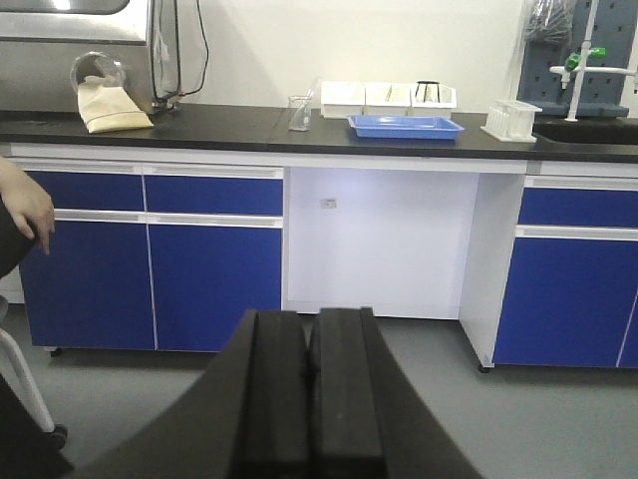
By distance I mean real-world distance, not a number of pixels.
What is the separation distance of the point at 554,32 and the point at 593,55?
6.23 inches

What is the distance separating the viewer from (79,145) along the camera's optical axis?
1.328 meters

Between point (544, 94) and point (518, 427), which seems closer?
point (518, 427)

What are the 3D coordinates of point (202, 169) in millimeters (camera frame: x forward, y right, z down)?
(1368, -291, -140)

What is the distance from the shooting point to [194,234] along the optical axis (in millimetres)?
1428

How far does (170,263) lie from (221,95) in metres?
0.850

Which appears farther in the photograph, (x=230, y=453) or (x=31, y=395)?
(x=31, y=395)

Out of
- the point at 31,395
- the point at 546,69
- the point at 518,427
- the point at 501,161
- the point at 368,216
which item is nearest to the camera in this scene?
the point at 31,395

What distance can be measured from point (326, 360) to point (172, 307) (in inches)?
58.84

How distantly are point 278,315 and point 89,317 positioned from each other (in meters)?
1.589

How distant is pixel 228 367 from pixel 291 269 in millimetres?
1777

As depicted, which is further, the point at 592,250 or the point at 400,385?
the point at 592,250

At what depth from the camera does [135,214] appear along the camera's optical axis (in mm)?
1412

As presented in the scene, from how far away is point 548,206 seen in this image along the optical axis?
137.5 centimetres

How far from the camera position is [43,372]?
1557mm

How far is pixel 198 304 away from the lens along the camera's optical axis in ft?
4.923

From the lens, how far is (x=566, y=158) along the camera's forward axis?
131.1cm

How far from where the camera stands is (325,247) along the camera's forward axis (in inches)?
71.72

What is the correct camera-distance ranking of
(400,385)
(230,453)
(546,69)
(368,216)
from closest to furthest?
(230,453) → (400,385) → (368,216) → (546,69)

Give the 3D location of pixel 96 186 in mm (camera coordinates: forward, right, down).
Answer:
(1387, -592, -94)

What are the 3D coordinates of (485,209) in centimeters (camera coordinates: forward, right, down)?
(163.0, 58.6, -3.5)

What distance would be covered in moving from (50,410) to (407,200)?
1.288 m

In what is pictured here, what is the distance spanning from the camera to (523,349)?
1.534 m
